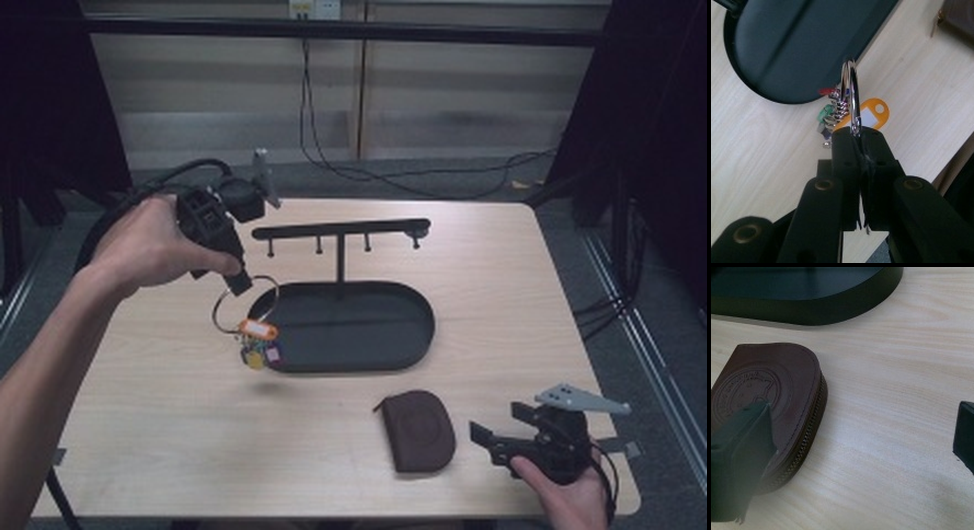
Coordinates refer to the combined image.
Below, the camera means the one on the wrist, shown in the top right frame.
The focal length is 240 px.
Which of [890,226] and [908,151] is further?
[908,151]

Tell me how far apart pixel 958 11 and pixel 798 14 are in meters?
0.19

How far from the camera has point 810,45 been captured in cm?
30.1

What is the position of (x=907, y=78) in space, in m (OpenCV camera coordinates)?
(0.088, -0.072, 0.326)

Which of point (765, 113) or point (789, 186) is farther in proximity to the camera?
point (789, 186)

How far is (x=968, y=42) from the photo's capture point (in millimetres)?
311

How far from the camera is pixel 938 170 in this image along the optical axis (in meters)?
0.35

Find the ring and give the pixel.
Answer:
(851, 93)

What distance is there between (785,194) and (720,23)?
0.775ft

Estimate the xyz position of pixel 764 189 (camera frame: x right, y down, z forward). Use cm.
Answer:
(-10.9, 8.2, 32.6)

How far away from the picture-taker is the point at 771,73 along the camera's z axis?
0.30m

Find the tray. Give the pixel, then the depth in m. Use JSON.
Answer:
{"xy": [803, 48], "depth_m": 0.300}

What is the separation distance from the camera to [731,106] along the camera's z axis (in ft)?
0.99

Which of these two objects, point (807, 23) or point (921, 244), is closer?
point (921, 244)

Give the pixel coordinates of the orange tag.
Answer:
(868,112)

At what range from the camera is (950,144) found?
35.1 cm

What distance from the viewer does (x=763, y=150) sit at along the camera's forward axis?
31.6 centimetres

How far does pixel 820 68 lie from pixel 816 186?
10.15 inches

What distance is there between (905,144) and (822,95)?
136 mm

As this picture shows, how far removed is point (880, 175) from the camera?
3.12 inches
